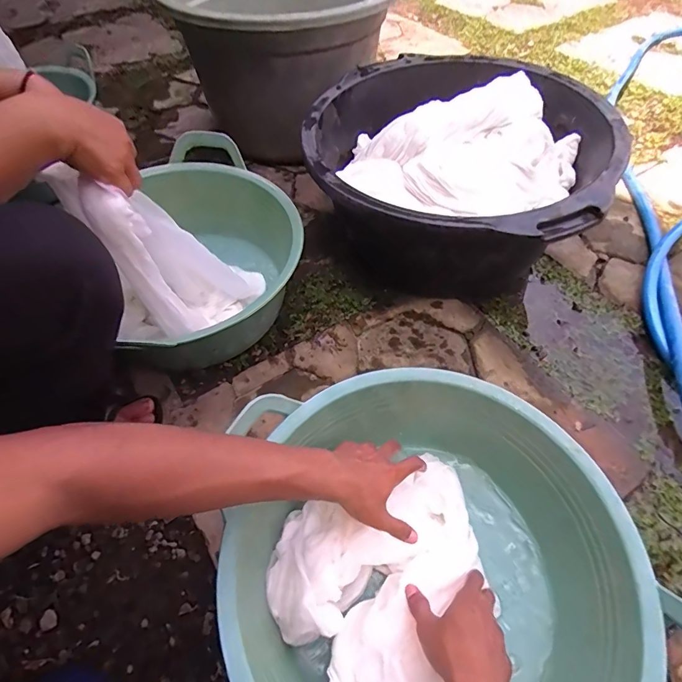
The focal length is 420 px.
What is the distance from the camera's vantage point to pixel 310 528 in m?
0.464

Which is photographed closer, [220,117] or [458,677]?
[458,677]

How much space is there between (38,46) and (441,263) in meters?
1.412

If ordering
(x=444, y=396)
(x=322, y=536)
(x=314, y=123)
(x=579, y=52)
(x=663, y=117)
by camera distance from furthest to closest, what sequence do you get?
(x=579, y=52)
(x=663, y=117)
(x=314, y=123)
(x=444, y=396)
(x=322, y=536)

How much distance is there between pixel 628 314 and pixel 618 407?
196mm

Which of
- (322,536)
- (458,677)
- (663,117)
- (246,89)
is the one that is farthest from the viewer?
(663,117)

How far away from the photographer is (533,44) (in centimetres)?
137.4

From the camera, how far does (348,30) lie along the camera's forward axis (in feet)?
2.721

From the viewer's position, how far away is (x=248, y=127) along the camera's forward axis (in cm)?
103.9

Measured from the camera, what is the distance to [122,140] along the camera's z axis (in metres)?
0.449

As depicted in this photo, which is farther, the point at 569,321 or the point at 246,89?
the point at 246,89

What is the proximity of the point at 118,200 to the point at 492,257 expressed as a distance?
1.799ft

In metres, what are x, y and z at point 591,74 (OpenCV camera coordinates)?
(0.755, -0.806, 1.269)

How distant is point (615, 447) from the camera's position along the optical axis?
61.6cm

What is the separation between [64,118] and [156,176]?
1.259 ft

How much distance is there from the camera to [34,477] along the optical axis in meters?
0.239

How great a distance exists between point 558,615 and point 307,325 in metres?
0.535

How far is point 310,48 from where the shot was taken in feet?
2.733

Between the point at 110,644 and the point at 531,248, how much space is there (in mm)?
816

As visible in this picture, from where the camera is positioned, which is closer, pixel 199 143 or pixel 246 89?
pixel 199 143

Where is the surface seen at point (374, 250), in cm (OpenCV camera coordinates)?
(6.4, -17.4, 80.7)

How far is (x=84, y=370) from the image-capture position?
42.4cm

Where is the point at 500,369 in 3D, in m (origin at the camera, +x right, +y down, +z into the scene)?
(0.265, 0.048, 0.697)
